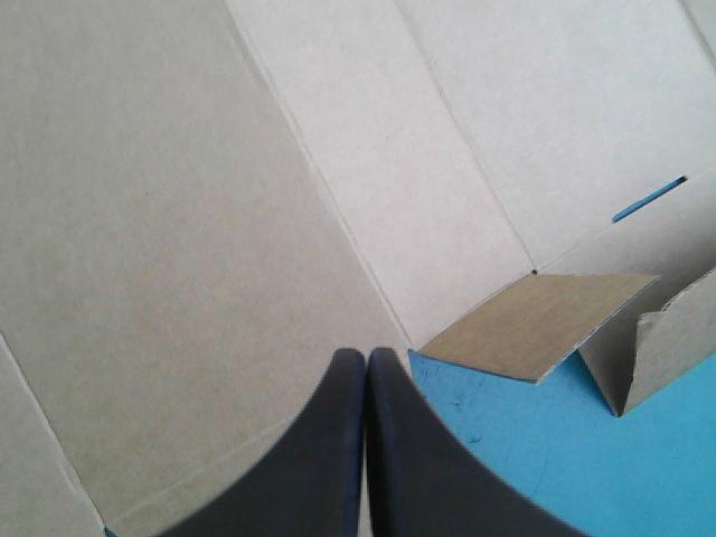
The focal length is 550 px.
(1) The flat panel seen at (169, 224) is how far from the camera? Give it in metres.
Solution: 0.304
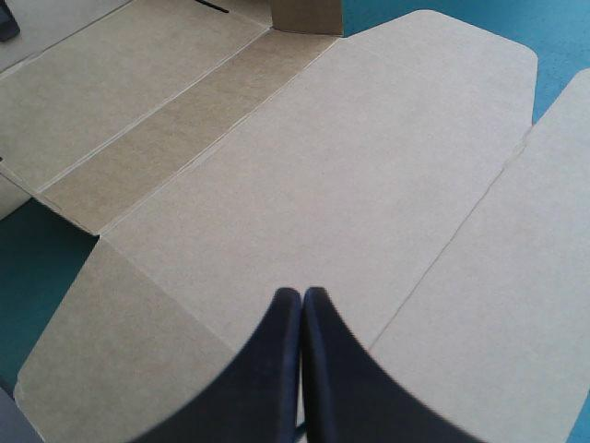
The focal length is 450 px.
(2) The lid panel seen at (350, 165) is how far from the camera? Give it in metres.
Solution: 0.340
